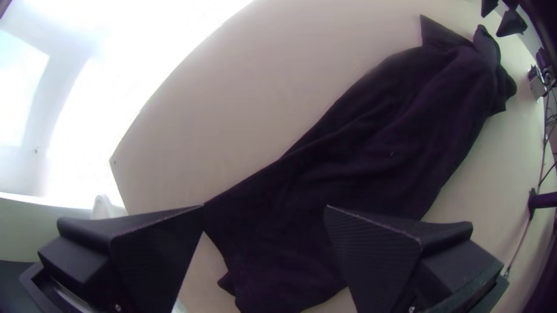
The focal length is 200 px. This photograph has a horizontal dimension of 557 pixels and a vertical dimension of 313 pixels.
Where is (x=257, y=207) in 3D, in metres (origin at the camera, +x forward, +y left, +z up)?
(0.245, 0.009, -0.059)

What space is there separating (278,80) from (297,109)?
58 mm

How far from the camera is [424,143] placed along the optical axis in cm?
19.6

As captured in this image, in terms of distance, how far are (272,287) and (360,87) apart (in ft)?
0.928

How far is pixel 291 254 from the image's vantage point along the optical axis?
0.746ft

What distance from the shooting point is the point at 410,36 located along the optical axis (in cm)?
22.7

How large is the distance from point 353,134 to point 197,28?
420 millimetres

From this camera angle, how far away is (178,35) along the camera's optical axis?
0.404 meters

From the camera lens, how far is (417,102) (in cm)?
20.2

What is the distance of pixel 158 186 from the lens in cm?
31.0

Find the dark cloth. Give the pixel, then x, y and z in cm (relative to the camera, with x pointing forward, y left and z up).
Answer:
(348, 168), at (22.0, -9.8, -0.9)

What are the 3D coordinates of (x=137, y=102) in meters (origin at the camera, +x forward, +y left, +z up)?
(0.385, 0.296, 0.135)

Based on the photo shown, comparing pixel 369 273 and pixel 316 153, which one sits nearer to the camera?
pixel 369 273

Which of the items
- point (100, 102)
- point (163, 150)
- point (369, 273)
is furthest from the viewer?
point (100, 102)

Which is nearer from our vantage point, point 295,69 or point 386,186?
point 386,186

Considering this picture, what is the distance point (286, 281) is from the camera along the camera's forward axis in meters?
0.217

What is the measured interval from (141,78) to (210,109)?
278mm

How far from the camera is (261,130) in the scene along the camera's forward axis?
0.890 feet
